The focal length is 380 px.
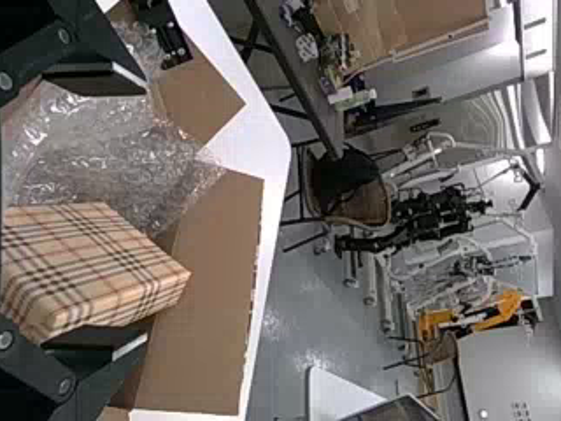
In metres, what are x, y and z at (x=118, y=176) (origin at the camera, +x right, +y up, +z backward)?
(-0.116, 0.025, -0.287)

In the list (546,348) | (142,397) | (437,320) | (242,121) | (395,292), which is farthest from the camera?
(546,348)

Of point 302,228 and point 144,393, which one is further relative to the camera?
point 302,228

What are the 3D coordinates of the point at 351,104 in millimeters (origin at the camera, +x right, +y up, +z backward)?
(303, 450, -1589)

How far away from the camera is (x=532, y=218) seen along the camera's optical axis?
579.9cm

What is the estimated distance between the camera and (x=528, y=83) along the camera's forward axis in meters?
3.93

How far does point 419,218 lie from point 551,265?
502.7cm

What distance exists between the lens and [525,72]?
3.86 meters

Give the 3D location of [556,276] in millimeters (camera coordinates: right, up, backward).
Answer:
(5367, -1286, -6854)

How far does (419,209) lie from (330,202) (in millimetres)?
1107

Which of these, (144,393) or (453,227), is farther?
(453,227)

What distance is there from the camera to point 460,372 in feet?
28.19

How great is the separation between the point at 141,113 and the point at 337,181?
1.82m

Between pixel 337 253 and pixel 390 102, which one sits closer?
pixel 337 253

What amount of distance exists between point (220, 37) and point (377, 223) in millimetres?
1682

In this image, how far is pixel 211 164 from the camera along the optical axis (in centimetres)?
34.9

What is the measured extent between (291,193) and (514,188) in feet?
12.89

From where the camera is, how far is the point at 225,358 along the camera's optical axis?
0.945ft

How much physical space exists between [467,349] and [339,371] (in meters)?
7.39

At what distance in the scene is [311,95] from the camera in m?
1.37

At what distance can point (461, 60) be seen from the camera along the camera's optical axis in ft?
14.46

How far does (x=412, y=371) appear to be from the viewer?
4.91 meters

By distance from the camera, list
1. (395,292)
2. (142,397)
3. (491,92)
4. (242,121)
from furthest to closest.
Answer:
(395,292), (491,92), (242,121), (142,397)
